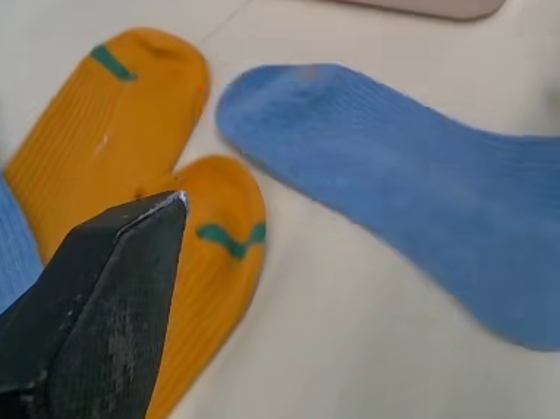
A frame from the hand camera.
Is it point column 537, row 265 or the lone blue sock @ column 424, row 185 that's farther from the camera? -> lone blue sock @ column 424, row 185
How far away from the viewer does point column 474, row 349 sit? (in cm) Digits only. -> 19.2
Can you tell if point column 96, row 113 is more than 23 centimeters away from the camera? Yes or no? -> Yes.
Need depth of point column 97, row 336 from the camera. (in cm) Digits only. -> 6.8
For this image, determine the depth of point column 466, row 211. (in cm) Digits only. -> 22.6
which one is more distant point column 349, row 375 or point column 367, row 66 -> point column 367, row 66
